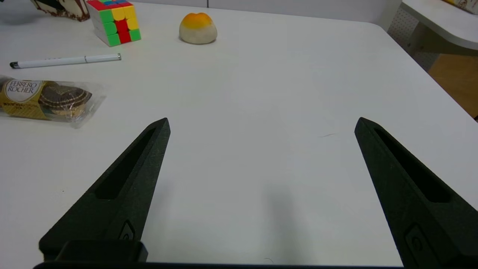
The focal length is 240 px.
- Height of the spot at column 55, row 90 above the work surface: 2.8cm
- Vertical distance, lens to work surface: 18.0cm
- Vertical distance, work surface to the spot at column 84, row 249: 12.1cm
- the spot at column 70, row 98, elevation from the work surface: 2.5cm
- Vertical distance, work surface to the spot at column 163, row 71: 0.0cm
